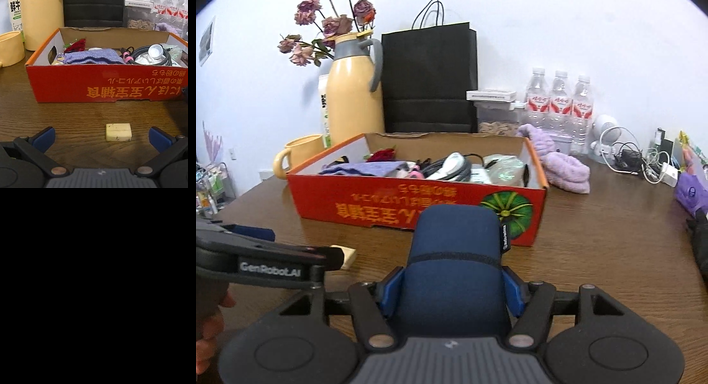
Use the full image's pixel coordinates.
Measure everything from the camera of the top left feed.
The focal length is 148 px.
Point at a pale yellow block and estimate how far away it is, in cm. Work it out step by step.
Location: (118, 132)
Opposite edges: (105, 132), (131, 132)
Apparent size = 131 - 105 = 26 px
Actual size ≈ 3.3 cm
Distance = focal length * actual size / apparent size = 148 * 3.3 / 26 = 18.8 cm
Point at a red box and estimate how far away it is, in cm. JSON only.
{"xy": [123, 86], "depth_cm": 21.6}
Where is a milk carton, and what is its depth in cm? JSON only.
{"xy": [15, 9], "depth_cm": 40.7}
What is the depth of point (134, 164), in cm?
15.5
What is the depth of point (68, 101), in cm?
23.2
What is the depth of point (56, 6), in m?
0.365
